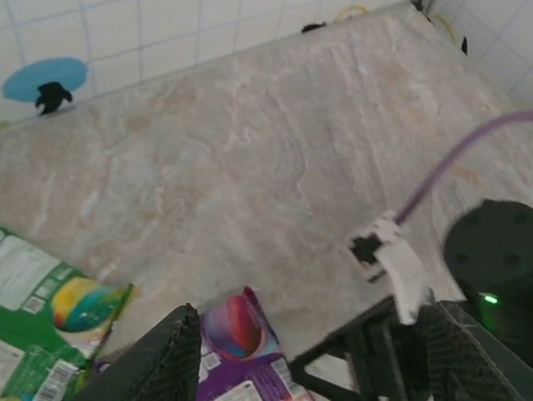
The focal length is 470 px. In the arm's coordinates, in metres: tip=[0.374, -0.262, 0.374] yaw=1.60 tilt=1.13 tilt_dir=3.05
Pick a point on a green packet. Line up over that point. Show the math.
Green packet: at (0, 320)
Spot straight below the gripper: below the image
Gap right in the image: about -0.178 m
Gap up in the image: about 0.092 m
Image right, in the arm's axes = (cos(yaw), sin(yaw)) = (cos(1.60), sin(1.60)) = (-0.029, 1.000)
Image up, in the arm's axes = (-sin(yaw), cos(yaw)) = (-1.000, -0.029)
Move = gap right * image right + gap up * image up = -0.178 * (-0.029, 1.000) + 0.092 * (-1.000, -0.029) = (-0.087, -0.181) m
Goal = tip + move = (0.374, -0.262) + (-0.087, -0.181) = (0.287, -0.443) m
Distance to move = sqrt((-0.087)^2 + (-0.181)^2) = 0.201 m
Already lined up (within 0.02 m)? 0.201 >= 0.02, so no
